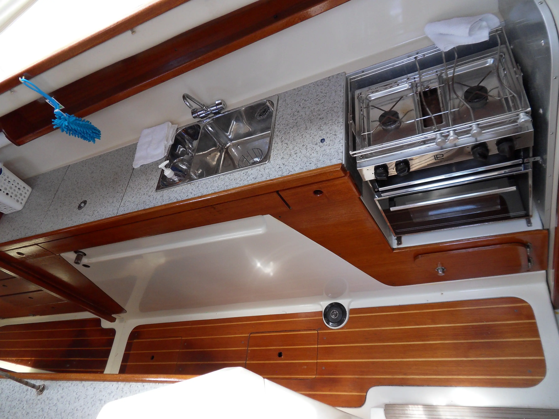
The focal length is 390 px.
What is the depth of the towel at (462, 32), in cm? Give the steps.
Endpoints: (428, 36), (499, 22)
Real span ≈ 23.6 cm
Span in pixels = √((499 − 428)² + (36 − 22)²) = 72 px
Depth = focal length × real span ÷ span in pixels = 390 × 23.6 ÷ 72 = 127.8 cm
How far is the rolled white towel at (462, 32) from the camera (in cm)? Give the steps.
Endpoints: (427, 36), (499, 21)
Real span ≈ 23.8 cm
Span in pixels = √((499 − 427)² + (36 − 21)²) = 74 px
Depth = focal length × real span ÷ span in pixels = 390 × 23.8 ÷ 74 = 125.4 cm
